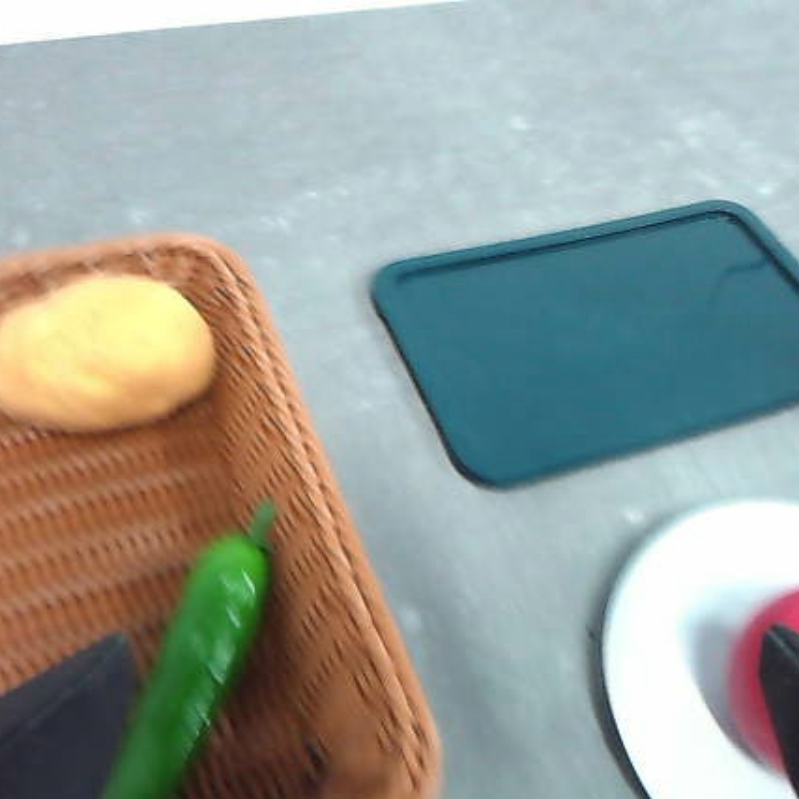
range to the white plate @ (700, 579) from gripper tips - 30 cm
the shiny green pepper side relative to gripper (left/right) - left
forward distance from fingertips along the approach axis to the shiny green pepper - 17 cm
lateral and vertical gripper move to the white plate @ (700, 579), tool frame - 12 cm right, then 12 cm down
